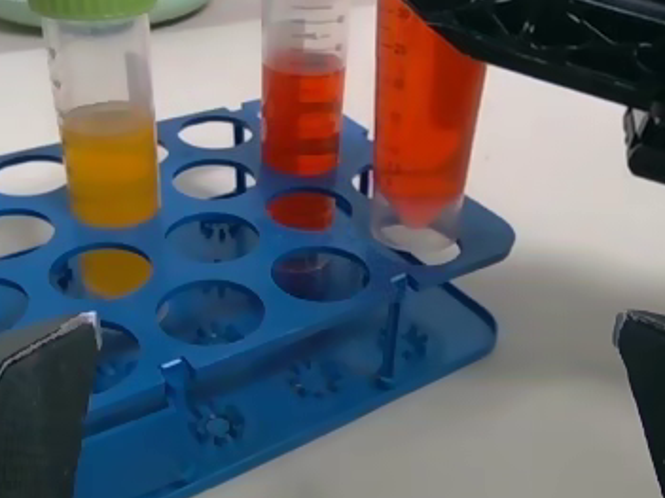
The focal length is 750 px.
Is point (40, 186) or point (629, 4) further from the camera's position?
point (40, 186)

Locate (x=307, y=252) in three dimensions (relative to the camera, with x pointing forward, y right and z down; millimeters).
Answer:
(219, -7, 1)

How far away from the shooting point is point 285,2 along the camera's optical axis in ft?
0.75

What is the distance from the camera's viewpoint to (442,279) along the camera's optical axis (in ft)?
0.70

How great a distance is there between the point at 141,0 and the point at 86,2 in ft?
0.04

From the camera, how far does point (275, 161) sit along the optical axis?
0.848 ft

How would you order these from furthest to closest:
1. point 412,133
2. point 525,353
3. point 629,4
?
1. point 525,353
2. point 412,133
3. point 629,4

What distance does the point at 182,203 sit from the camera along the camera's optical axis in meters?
0.24

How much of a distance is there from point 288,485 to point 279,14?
14.0 cm

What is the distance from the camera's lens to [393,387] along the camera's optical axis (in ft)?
0.74

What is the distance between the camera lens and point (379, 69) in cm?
19.6

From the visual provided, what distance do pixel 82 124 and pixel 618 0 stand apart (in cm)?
13.8

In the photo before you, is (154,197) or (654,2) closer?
(654,2)

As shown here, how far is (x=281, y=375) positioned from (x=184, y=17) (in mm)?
370

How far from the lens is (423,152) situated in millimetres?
202

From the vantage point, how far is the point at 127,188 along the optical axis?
0.22 m

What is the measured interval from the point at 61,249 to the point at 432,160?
0.350ft

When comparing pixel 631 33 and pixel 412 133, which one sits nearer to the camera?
pixel 631 33

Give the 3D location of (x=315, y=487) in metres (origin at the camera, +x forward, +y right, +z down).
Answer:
(0.201, -0.005, 0.065)

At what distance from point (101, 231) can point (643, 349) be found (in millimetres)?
164

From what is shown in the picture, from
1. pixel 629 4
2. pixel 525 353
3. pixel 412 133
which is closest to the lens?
pixel 629 4

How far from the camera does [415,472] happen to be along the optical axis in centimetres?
20.8

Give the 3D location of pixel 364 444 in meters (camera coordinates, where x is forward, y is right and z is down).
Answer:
(0.215, 0.009, 0.056)
